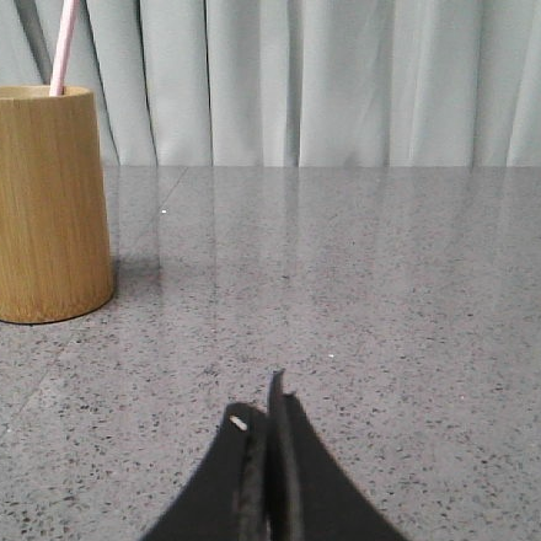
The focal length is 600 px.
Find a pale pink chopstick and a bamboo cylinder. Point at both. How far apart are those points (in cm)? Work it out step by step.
Pale pink chopstick: at (62, 47), depth ~ 38.1 cm
Bamboo cylinder: at (33, 203), depth ~ 33.6 cm
Offset across the image ~ 10.3 cm
Depth offset = 38.1 - 33.6 = 4.5 cm
Distance = sqrt(offset across the image**2 + depth offset**2) = sqrt(10.3**2 + 4.5**2) = 11.2 cm
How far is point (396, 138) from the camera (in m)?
0.744
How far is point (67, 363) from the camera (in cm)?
32.3
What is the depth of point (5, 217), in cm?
33.6
